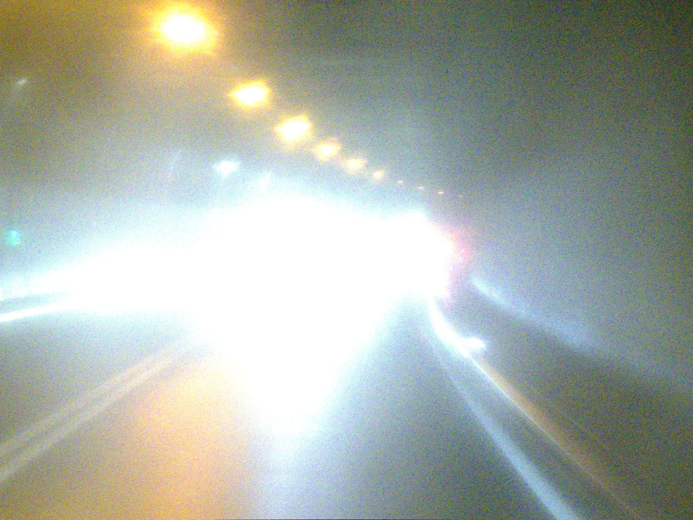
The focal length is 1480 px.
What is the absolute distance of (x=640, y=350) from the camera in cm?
1434

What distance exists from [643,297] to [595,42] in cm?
341

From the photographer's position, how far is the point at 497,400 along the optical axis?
14.1 meters

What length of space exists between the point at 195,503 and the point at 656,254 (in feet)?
24.2

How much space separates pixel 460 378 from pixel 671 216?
3488 mm

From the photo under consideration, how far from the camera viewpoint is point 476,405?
13.9 m

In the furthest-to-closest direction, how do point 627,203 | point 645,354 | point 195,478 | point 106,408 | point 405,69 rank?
1. point 405,69
2. point 627,203
3. point 645,354
4. point 106,408
5. point 195,478

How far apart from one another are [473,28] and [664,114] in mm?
10927

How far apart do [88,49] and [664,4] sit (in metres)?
16.5

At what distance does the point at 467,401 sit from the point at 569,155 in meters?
7.56

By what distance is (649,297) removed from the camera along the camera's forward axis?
14.7 m

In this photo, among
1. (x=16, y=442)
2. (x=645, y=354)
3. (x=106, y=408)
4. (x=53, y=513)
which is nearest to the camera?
(x=53, y=513)

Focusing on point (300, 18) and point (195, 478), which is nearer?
point (195, 478)

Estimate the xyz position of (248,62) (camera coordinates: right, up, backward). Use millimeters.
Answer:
(-1929, 3874, -29284)

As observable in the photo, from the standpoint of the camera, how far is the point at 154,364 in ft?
57.8

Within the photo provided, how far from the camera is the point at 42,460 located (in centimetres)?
998

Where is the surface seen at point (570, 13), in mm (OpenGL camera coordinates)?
(2735, 2986, -18149)

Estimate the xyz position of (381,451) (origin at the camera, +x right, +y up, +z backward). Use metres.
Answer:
(0.25, -1.37, -10.71)

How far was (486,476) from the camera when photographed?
9696 mm

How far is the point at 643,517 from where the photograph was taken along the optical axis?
7.46m

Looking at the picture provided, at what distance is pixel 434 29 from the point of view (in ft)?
82.5

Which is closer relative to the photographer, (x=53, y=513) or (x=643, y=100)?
(x=53, y=513)

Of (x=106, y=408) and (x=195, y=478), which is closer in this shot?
(x=195, y=478)
